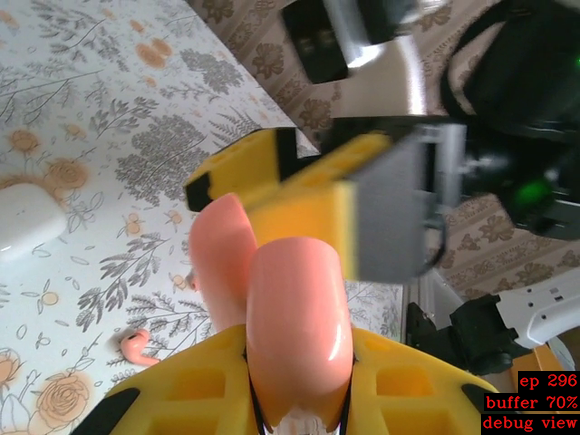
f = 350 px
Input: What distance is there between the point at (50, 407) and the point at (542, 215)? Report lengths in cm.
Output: About 32.1 cm
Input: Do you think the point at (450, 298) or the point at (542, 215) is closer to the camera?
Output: The point at (542, 215)
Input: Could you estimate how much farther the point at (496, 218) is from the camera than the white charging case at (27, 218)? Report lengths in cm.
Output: About 48.4 cm
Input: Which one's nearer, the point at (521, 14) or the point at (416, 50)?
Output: The point at (521, 14)
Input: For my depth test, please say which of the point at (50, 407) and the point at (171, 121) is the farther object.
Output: The point at (171, 121)
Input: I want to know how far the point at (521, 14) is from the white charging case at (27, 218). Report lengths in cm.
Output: About 30.9 cm
